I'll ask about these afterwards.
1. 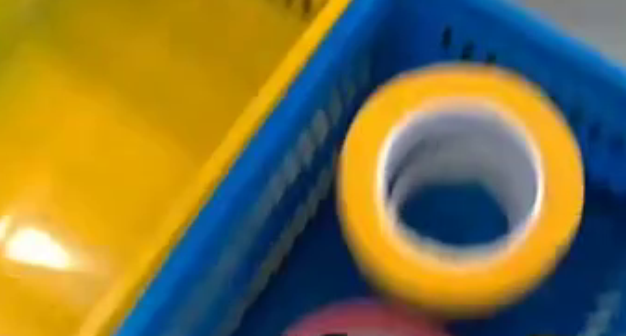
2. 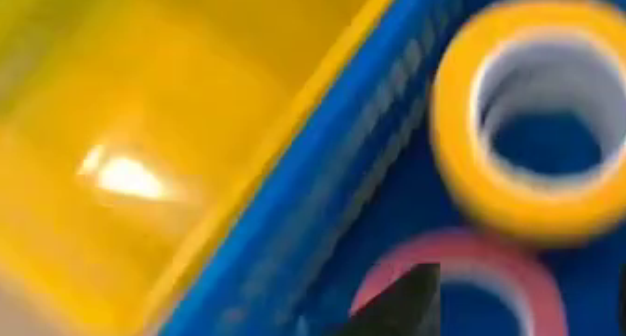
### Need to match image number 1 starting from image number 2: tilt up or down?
up

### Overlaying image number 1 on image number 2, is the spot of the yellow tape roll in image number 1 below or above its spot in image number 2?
below

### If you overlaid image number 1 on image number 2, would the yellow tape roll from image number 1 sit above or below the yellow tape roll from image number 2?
below

